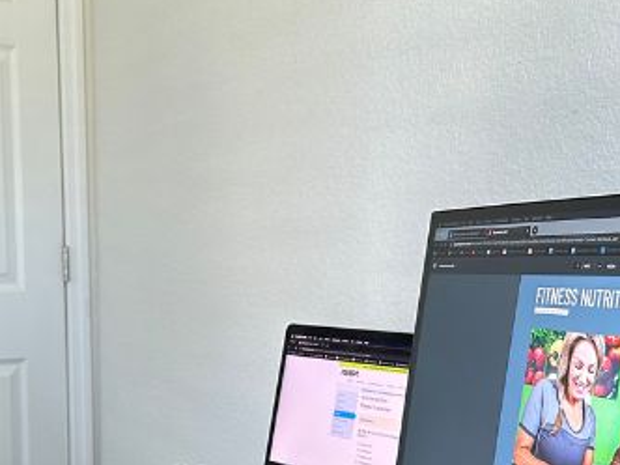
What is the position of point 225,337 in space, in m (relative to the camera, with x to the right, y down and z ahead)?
(-0.16, 0.20, 1.69)

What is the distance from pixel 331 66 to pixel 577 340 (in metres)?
0.80

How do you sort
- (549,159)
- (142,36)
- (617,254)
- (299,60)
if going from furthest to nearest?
(142,36)
(299,60)
(549,159)
(617,254)

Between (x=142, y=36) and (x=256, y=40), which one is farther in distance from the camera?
(x=142, y=36)

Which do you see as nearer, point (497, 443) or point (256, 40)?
point (497, 443)

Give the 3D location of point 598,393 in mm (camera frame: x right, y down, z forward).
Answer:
(205, 117, 683)

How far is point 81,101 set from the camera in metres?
2.40

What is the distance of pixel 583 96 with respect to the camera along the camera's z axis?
1.04 metres

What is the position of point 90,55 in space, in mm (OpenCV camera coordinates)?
(-587, -475, 2406)

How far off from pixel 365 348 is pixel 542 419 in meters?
0.42

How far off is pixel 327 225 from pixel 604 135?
1.62 feet

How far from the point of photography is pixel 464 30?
1.18m

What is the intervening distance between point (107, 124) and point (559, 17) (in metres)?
1.46

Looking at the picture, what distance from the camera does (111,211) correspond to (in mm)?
2281

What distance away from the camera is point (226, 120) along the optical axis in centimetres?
170

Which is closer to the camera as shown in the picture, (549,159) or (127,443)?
(549,159)

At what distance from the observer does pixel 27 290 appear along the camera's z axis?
2.36 m

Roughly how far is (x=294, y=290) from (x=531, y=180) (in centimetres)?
50

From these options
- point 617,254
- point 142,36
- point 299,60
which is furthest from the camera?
point 142,36

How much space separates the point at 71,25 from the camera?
7.87 feet

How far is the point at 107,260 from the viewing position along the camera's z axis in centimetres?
231

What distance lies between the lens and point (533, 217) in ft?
2.55

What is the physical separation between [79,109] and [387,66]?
1317mm
